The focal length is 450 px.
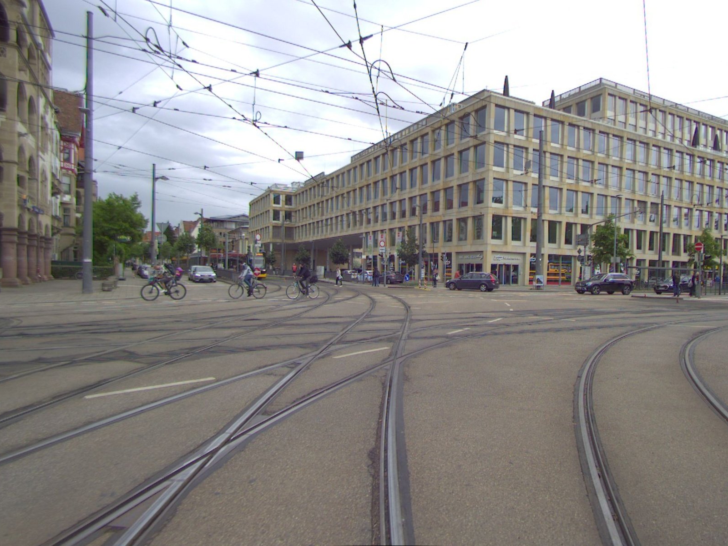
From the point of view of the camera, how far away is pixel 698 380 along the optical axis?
19.9 ft

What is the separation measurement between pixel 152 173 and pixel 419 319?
29.9m

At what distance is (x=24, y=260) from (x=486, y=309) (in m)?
27.5

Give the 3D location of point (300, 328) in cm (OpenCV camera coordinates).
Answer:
(-151, 129, 1086)

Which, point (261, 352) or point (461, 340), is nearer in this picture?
point (261, 352)

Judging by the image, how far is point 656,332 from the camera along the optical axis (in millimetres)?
11062

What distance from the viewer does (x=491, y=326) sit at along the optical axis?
38.8 feet

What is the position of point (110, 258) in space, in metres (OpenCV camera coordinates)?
(-25.17, -1.42, 46.35)

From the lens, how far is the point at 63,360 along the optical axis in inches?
281

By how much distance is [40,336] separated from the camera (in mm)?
9321

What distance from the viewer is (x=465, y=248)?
49.5m

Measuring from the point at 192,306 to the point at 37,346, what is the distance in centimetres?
747

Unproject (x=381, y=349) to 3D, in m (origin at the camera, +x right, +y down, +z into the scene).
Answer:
(0.35, 1.37, 8.33)

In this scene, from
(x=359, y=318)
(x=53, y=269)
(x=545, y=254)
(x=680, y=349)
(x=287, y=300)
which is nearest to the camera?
(x=680, y=349)

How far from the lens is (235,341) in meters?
9.14

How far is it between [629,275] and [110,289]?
58.2 m

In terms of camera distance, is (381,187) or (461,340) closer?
(461,340)

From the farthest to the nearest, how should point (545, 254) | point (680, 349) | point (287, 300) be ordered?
point (545, 254), point (287, 300), point (680, 349)

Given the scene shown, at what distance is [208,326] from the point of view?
11131 millimetres

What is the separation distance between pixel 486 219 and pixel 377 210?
991 inches

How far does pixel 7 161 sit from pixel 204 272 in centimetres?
1739

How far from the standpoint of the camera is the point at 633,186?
56.7m
